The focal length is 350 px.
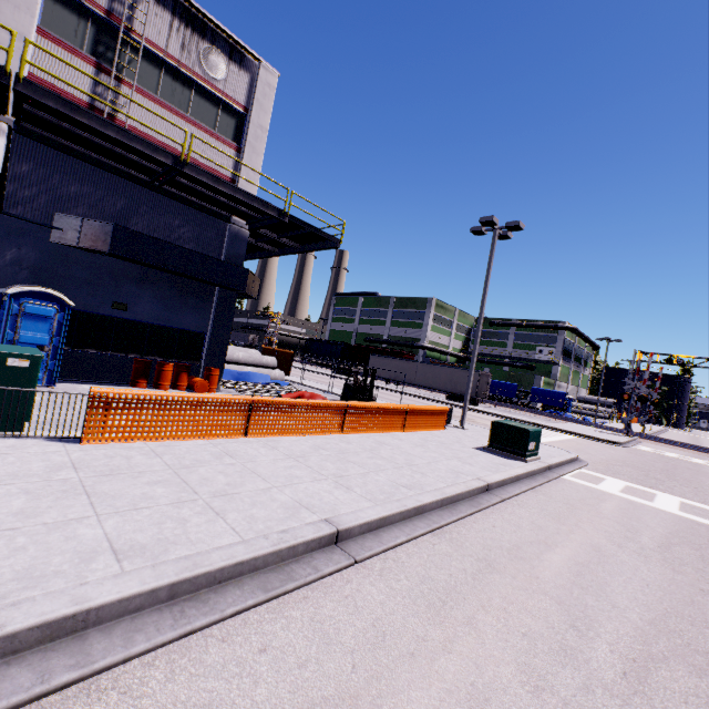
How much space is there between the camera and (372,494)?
6.45 metres

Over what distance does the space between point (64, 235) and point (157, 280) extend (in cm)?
316

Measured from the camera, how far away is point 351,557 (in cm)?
462

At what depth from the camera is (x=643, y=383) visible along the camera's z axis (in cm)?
3070

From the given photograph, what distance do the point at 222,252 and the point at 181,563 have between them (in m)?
14.7

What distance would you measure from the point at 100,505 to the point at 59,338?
29.9ft

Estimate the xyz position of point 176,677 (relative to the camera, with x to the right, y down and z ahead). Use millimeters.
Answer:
(-1354, 2459, 2699)

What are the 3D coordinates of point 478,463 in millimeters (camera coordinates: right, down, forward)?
(3623, 3201, 10398)

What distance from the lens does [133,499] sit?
474cm

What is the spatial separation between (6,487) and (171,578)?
2.90 metres

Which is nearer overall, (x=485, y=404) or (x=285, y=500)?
(x=285, y=500)

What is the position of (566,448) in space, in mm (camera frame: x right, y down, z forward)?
(11277, 4976, 18844)

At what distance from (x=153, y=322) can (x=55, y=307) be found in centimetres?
373

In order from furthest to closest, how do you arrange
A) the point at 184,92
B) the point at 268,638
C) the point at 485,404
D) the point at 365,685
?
the point at 485,404 → the point at 184,92 → the point at 268,638 → the point at 365,685

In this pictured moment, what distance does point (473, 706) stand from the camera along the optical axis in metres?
2.90

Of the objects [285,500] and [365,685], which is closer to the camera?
[365,685]

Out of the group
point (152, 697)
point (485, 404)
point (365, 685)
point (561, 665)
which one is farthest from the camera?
point (485, 404)

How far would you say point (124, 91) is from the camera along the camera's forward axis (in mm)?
12789

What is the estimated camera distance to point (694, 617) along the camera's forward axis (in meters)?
4.80

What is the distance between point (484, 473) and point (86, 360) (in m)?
14.0

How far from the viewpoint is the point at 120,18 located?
12.5 m

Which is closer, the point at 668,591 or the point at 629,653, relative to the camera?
the point at 629,653

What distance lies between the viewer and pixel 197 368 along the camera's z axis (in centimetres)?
1580
